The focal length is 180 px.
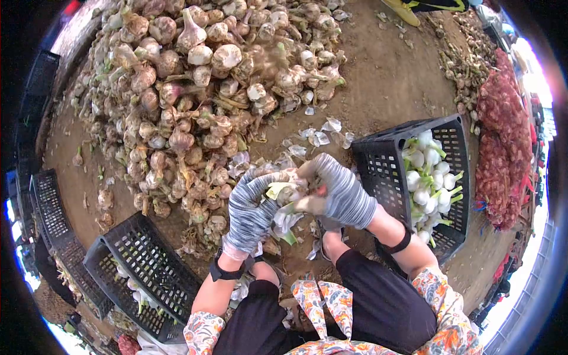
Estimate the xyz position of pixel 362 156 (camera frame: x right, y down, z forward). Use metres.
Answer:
(0.227, -0.068, 0.482)

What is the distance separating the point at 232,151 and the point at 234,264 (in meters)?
0.281

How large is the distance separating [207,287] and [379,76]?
778 millimetres

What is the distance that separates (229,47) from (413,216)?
61.3cm

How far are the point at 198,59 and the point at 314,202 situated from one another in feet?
1.034

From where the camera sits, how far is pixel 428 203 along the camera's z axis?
38.5 centimetres

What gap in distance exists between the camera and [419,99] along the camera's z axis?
51.6 cm

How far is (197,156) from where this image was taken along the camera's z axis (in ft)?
1.392

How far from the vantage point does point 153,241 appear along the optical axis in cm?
47.6

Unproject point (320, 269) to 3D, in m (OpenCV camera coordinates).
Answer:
(0.131, 0.315, 0.582)

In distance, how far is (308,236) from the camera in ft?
1.852

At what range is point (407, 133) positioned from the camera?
0.964 feet

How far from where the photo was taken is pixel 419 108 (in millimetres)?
514

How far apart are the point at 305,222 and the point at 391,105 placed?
50.5 centimetres

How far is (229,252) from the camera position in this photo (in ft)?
0.854

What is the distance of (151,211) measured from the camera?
504 mm

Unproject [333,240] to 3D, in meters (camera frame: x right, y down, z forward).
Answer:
(0.140, 0.169, 0.474)

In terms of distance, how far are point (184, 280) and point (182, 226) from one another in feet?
0.643
